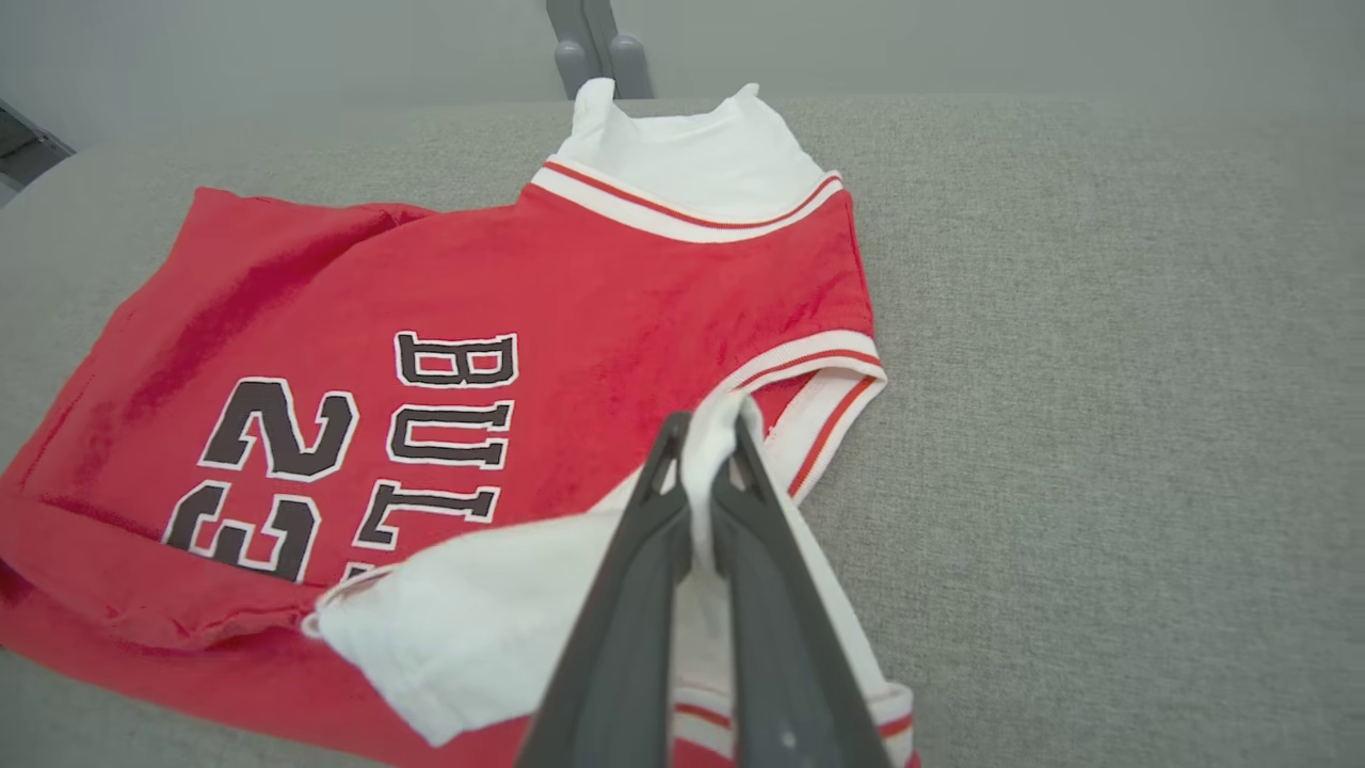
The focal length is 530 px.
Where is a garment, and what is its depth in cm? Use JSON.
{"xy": [491, 339], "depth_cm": 22.6}
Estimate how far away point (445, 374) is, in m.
0.22
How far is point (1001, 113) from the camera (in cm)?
27.6
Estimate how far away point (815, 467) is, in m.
0.18
